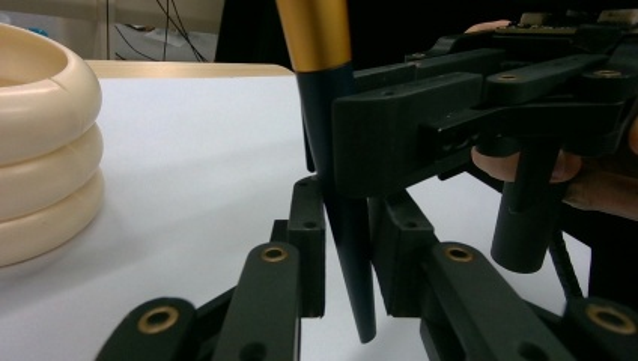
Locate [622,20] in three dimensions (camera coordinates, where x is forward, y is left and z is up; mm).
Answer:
(114, -106, 56)

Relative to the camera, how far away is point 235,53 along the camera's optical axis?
1435mm

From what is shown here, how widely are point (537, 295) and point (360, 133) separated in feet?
1.08

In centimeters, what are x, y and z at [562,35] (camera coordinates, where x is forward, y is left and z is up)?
(11.6, -8.7, 5.2)

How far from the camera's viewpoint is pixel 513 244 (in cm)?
16.0

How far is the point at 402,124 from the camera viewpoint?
0.07 meters

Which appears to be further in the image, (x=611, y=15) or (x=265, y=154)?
(x=265, y=154)

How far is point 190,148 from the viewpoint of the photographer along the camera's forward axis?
0.31m

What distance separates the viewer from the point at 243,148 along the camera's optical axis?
13.41 inches

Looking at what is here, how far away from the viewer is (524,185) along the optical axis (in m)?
0.11

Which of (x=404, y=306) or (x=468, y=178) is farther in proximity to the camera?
(x=468, y=178)

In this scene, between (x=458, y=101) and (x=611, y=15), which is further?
(x=611, y=15)

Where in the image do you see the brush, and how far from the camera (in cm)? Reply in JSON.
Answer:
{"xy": [342, 218], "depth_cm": 8.6}

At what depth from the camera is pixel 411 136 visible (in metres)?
0.07

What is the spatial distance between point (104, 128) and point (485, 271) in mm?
327

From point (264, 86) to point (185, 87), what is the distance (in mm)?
123

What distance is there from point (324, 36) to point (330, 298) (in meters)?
0.20

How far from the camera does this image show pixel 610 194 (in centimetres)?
13.9
